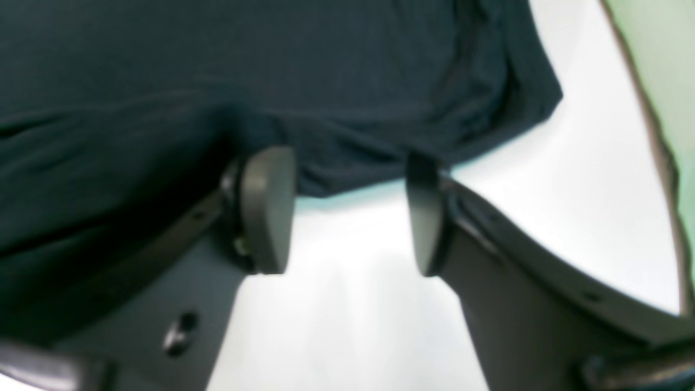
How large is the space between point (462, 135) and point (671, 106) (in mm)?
178

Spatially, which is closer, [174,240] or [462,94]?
[174,240]

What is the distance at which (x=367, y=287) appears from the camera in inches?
6.48

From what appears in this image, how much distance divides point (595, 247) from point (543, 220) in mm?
38

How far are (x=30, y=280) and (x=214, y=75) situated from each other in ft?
0.454

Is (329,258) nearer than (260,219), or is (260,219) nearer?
(260,219)

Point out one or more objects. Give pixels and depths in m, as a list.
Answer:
- cloth (271, 70): 0.189 m

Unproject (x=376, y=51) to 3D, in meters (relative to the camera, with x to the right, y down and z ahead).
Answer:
(0.019, -0.098, 0.202)

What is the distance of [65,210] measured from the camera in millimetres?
136

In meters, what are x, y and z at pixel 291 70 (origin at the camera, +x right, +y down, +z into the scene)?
(-0.037, -0.081, 0.191)

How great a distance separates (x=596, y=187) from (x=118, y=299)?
0.253m

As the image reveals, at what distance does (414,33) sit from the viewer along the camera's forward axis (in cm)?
20.9

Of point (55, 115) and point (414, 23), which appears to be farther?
point (414, 23)

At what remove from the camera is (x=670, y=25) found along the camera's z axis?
243 millimetres

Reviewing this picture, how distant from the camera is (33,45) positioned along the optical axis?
175 millimetres

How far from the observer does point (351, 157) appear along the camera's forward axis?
179 millimetres

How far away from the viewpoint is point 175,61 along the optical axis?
183 millimetres

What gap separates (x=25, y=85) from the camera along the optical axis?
6.67 inches
